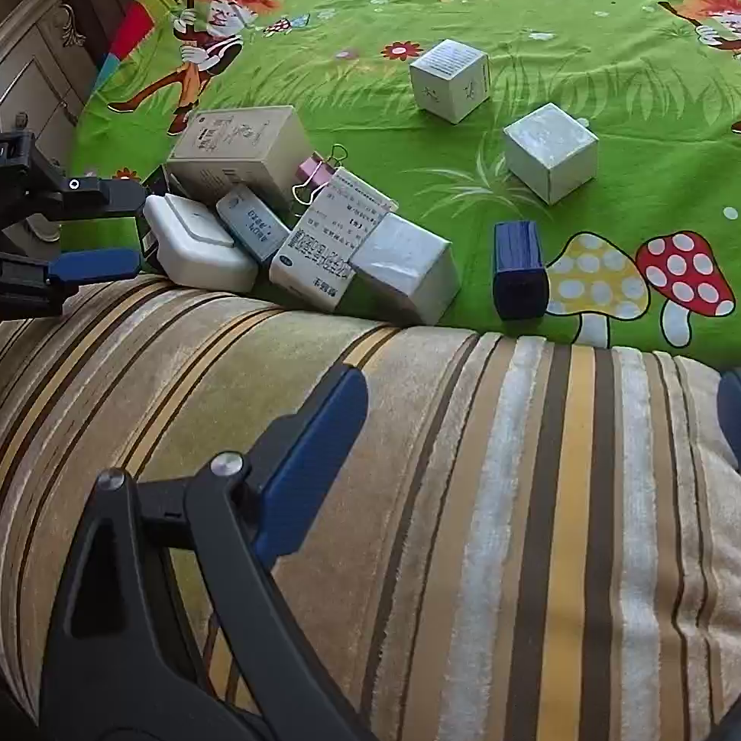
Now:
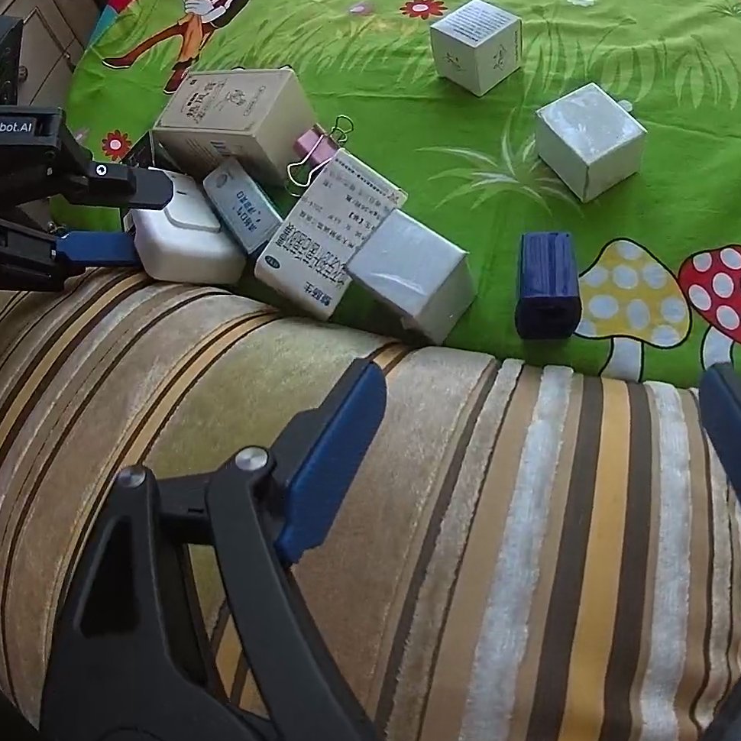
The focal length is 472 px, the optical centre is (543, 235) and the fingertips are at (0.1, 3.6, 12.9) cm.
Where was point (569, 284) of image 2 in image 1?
[535, 260]
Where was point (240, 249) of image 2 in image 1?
[253, 259]
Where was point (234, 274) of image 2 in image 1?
[248, 280]
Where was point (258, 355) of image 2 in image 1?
[273, 334]
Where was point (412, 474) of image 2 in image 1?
[398, 436]
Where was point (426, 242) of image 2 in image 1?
[416, 237]
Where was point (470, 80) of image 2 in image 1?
[446, 110]
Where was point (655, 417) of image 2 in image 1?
[618, 368]
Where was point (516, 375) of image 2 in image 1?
[495, 341]
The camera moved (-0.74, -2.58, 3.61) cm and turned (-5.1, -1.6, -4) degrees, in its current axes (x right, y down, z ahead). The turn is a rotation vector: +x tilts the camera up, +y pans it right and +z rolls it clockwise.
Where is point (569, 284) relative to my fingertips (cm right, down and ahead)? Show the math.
In image 1: (535, 260)
Lens distortion: small
With the camera's turn undone = (535, 260) rotated by (5.1, 1.6, 4) degrees = (548, 218)
Shift in y = 218 - 284 = -66 px
Pixels from centre = 218 - 235 = -17 px
Depth = (focal length * move down - pixels from centre * move ahead) / shift = (472 * (-2.58) - (-17) * 3.61) / (-66) = (-1217.76 - (-61.37)) / (-66) = -1156.39 / (-66) = 17.5 cm
Right of the camera = (x - centre x) * depth / focal length = (569 - 543) * 17.5 / 472 = 1.0 cm
Down from the camera = (y - centre y) * depth / focal length = (284 - 235) * 17.5 / 472 = 1.8 cm
Offset = (right, down, depth) - fingertips = (1.0, 1.8, 17.5) - (0.1, 3.6, 12.9) = (0.9, -1.8, 4.6) cm
Between the fingers? no
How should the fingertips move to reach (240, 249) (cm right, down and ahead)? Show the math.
In image 1: (253, 259)
Lens distortion: large, but it has little effect on this depth
With the camera's turn undone = (253, 259) rotated by (5.1, 1.6, 4) degrees = (271, 197)
Shift in y = 197 - 249 = -52 px
Pixels from centre = 197 - 235 = -38 px
Depth = (focal length * move down - pixels from centre * move ahead) / shift = (472 * (-2.58) - (-38) * 3.61) / (-52) = (-1217.76 - (-137.18)) / (-52) = -1080.58 / (-52) = 20.8 cm
Right of the camera: about -15.8 cm
Down from the camera: about 0.7 cm
Offset = (right, down, depth) - fingertips = (-15.8, 0.7, 20.8) - (0.1, 3.6, 12.9) = (-15.9, -2.9, 7.9) cm
Between the fingers? no
